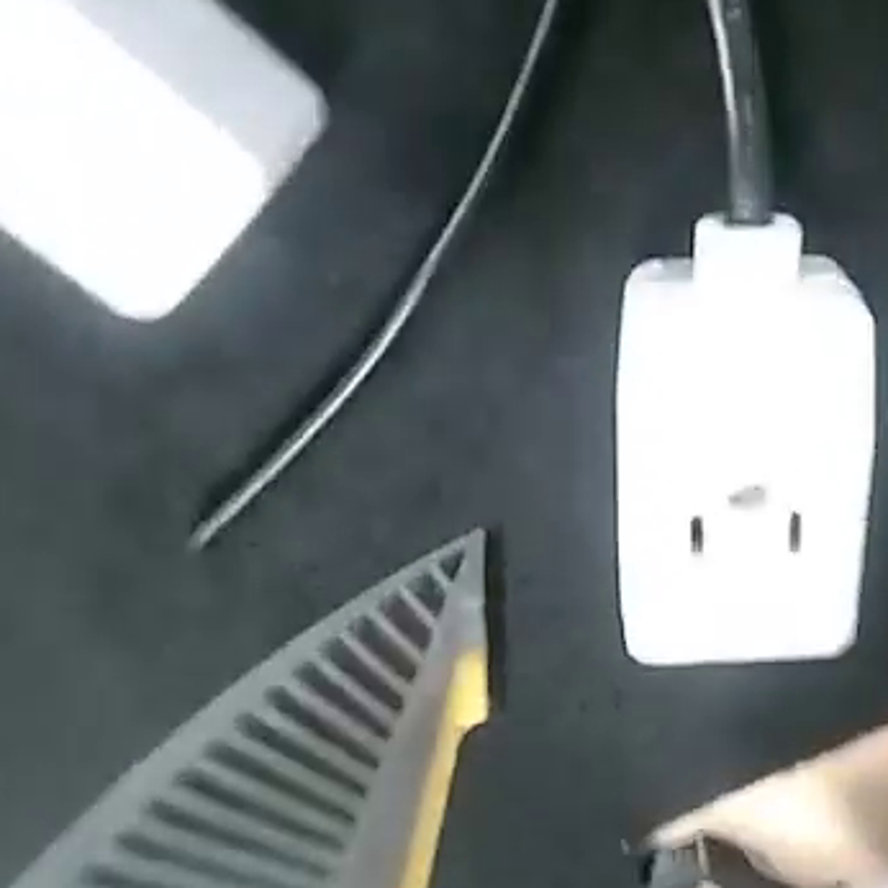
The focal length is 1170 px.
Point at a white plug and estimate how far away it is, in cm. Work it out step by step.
Pixel: (748, 340)
Endpoints: (617, 440), (873, 440)
Size in pixels = 873 - 617 = 256 px
True size ≈ 3.0 cm
Distance = focal length · true size / size in pixels = 1170 · 3.0 / 256 = 13.7 cm
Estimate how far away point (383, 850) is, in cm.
9.1
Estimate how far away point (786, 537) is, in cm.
14.1
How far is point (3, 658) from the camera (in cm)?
17.0
